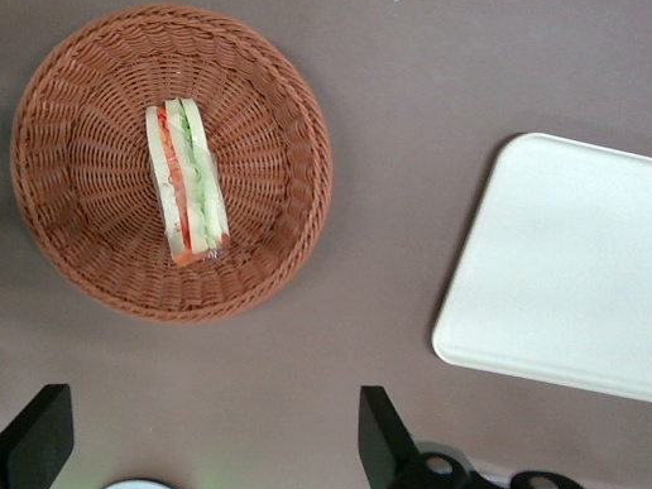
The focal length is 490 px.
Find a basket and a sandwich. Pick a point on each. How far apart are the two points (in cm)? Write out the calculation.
Basket: pixel (278, 140), depth ~ 47.5 cm
Sandwich: pixel (186, 197), depth ~ 40.7 cm
Offset across the image ~ 10.0 cm
Depth offset = 47.5 - 40.7 = 6.8 cm
Straight-line distance = sqrt(offset across the image**2 + depth offset**2) = sqrt(10.0**2 + 6.8**2) = 12.1 cm
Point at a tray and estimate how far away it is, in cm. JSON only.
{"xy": [569, 268], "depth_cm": 52.4}
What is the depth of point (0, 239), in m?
0.526
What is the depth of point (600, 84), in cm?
46.6
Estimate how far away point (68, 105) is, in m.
0.462
